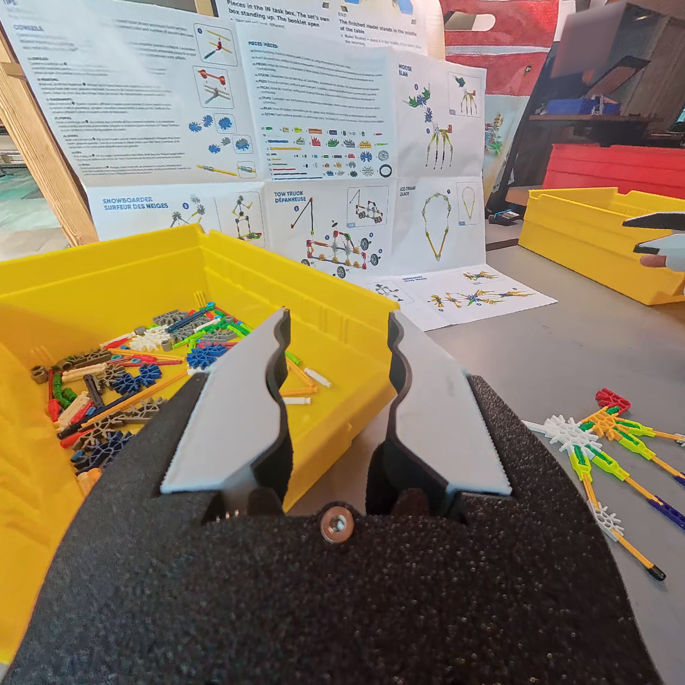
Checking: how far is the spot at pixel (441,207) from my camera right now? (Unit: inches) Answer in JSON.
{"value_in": 18.1}
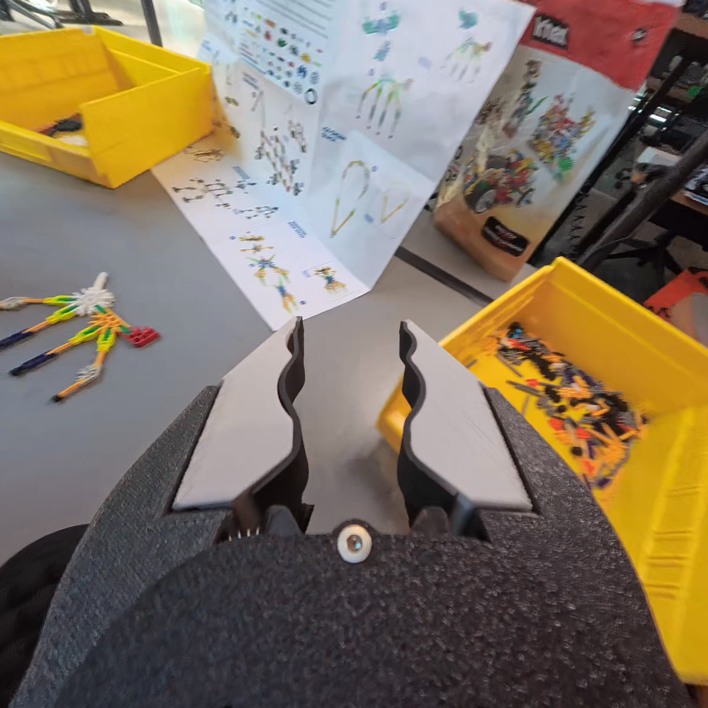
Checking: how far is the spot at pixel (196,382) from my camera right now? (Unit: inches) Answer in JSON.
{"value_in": 11.2}
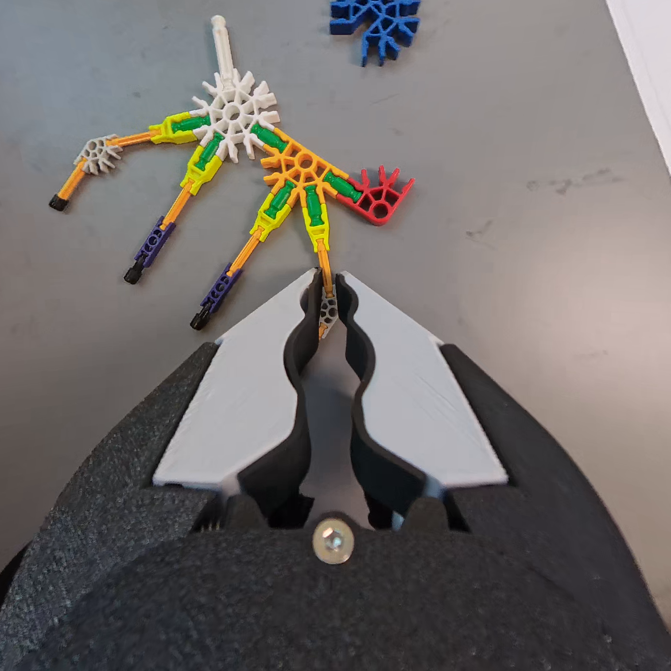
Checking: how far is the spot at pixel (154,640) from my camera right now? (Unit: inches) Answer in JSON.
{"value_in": 1.8}
